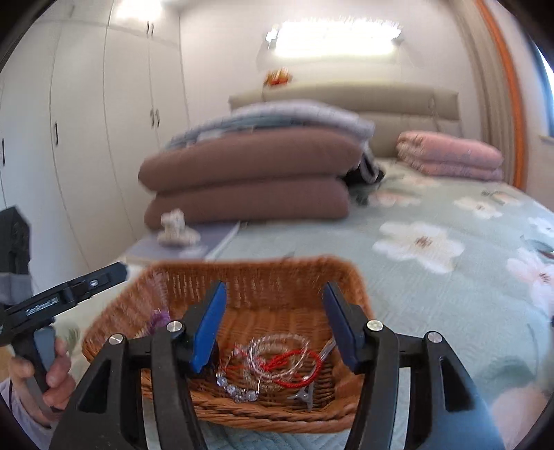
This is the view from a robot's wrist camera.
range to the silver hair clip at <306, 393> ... 14 centimetres
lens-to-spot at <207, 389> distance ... 15 centimetres
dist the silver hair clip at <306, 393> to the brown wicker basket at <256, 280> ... 15 centimetres
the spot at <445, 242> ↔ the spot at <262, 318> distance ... 38 centimetres
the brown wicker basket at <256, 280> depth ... 25 centimetres
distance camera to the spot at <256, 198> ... 50 centimetres
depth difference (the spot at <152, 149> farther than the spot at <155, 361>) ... 126 centimetres
